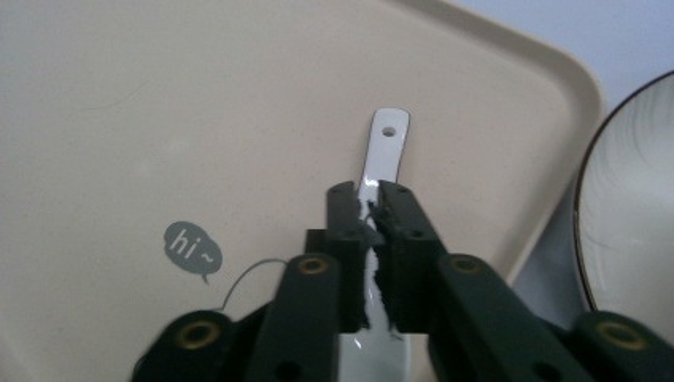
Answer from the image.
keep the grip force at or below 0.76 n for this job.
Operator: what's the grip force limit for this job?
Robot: 0.76 n
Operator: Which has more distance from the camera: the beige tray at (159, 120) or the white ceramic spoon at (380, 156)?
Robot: the beige tray
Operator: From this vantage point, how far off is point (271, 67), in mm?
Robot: 193 millimeters
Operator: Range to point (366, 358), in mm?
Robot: 103 millimeters
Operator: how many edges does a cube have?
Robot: a cube has twelve edges.
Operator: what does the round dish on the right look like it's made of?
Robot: it looks like glazed ceramic.
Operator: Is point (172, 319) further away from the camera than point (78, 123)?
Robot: no
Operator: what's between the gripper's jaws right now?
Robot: a white spoon
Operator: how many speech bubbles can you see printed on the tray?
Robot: there's just one speech bubble.
